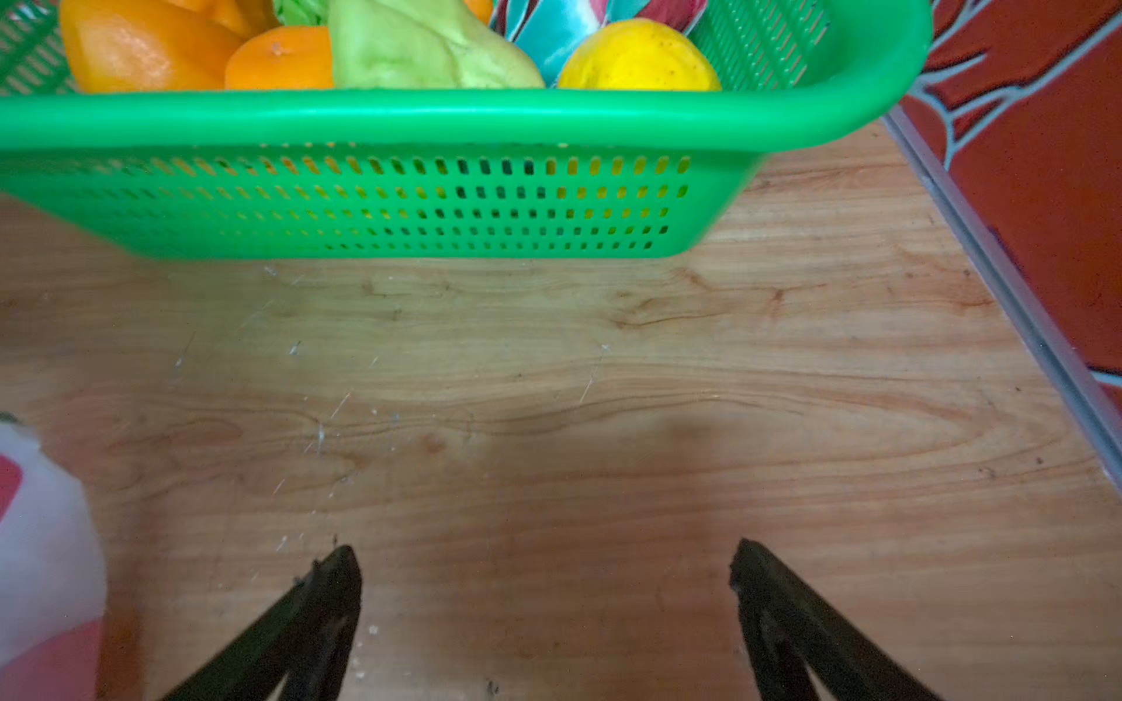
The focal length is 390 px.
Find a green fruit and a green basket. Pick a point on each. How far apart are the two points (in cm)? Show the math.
Green fruit: at (407, 45), depth ~ 15.5 cm
Green basket: at (336, 173), depth ~ 14.0 cm
Offset in the image plane ~ 5.7 cm
Depth offset = 15.5 - 14.0 = 1.5 cm
Straight-line distance = sqrt(offset in the image plane**2 + depth offset**2) = sqrt(5.7**2 + 1.5**2) = 5.9 cm
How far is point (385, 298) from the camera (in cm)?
18.9
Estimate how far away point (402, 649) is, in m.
0.128
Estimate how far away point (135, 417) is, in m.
0.165
